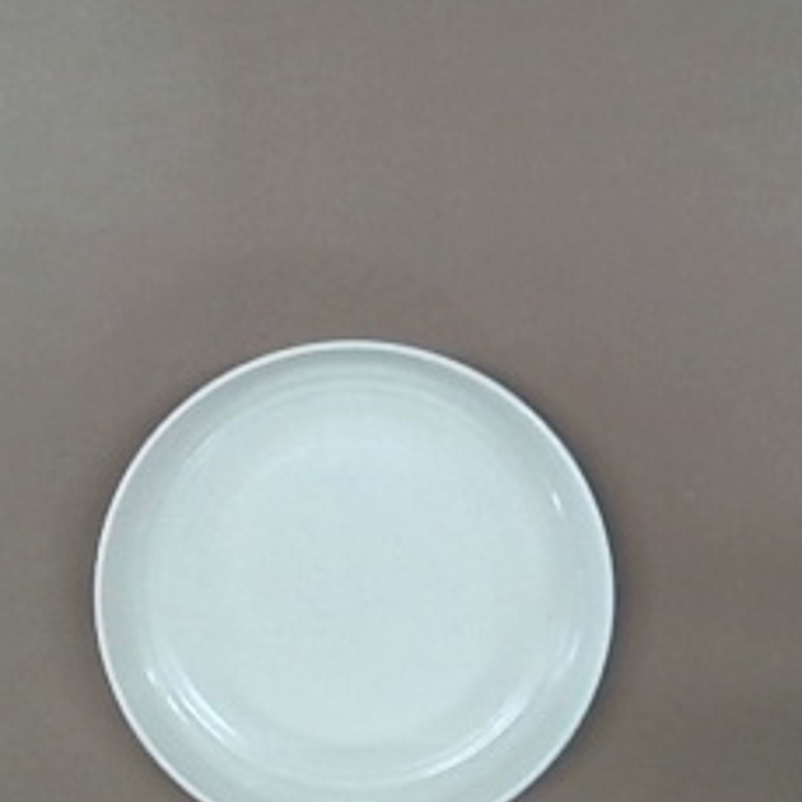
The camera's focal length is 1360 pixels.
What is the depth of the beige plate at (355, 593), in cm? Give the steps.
Real size ≈ 19.8 cm
Opposite edges: (96, 597), (614, 597)
Size in the image = 614 − 96 = 518 px
Depth = focal length × real size / size in the image = 1360 × 19.8 / 518 = 52.0 cm
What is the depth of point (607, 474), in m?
0.532
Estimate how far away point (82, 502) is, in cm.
53.9
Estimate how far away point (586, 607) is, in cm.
51.8
